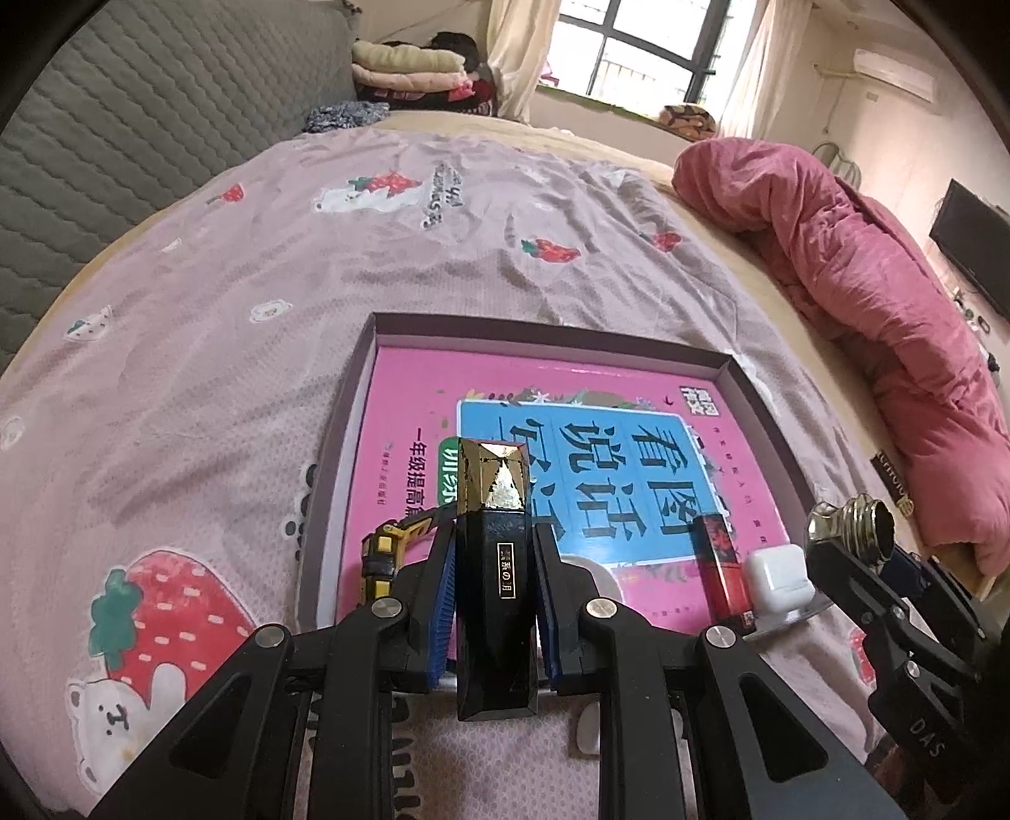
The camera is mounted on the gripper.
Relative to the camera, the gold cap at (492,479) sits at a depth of 11.3 cm.
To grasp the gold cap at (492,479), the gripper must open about 2.1 cm.
